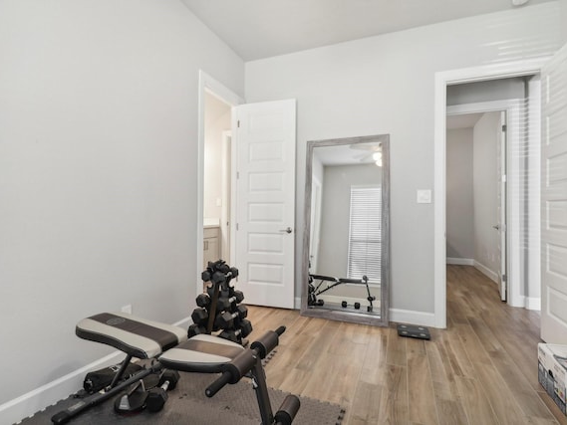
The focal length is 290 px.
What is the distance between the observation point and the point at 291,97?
139 inches

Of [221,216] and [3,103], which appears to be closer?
[3,103]

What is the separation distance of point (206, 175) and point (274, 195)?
1.88 metres

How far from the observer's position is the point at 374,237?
10.3 feet

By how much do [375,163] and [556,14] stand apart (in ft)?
6.52

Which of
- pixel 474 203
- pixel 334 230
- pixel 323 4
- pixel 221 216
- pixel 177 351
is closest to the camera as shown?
pixel 177 351

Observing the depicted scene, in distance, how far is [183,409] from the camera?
1.64m

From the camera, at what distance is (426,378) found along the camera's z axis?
6.42 ft

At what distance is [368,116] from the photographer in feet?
10.4

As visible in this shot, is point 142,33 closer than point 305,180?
Yes

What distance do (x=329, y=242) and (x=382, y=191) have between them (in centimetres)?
80

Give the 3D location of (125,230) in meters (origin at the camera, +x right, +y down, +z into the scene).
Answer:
(-1.15, 0.13, 2.12)

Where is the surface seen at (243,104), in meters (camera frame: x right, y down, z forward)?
(-0.50, -1.37, 3.68)

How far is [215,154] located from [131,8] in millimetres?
2640

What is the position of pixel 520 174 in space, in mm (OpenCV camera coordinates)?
(2856, -456, 3512)

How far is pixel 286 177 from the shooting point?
3.40m

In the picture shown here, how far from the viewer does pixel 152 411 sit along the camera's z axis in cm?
160

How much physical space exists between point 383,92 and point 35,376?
142 inches

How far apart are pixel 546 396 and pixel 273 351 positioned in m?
1.75

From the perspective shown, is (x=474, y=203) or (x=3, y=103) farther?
(x=474, y=203)

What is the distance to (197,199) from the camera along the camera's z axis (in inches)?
113

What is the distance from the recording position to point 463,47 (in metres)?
2.85

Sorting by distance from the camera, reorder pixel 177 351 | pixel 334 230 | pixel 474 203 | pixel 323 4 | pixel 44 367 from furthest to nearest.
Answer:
1. pixel 474 203
2. pixel 334 230
3. pixel 323 4
4. pixel 44 367
5. pixel 177 351
